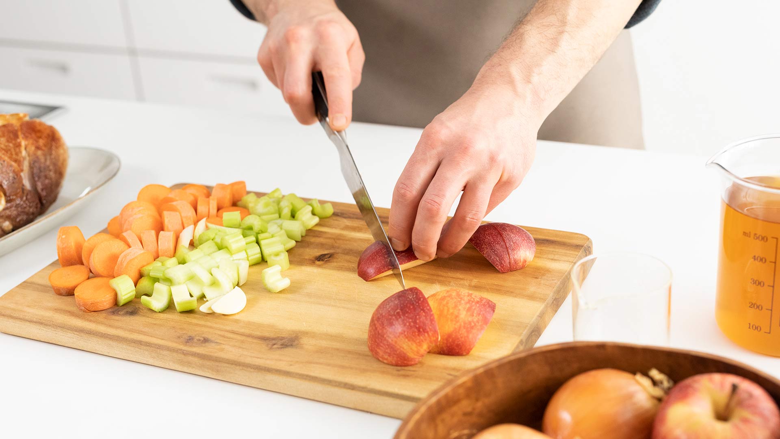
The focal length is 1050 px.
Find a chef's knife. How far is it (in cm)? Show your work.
Position in the image: (352, 173)
Opposite edges: (311, 73), (403, 287)
Size in the image = sqrt((403 - 311)^2 + (287 - 73)^2) = 233 px
Real size ≈ 24.0 cm
Depth = focal length * real size / size in the image = 1050 * 24.0 / 233 = 108.2 cm
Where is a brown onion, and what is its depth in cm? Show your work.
Position in the image: (601, 408)
Opposite edges: (545, 412), (659, 403)
Size in the image = sqrt((659 - 545)^2 + (412 - 403)^2) = 114 px
Real size ≈ 7.5 cm
Depth = focal length * real size / size in the image = 1050 * 7.5 / 114 = 69.1 cm
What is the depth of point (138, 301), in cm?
104.3
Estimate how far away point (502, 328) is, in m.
0.94
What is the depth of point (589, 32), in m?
1.13
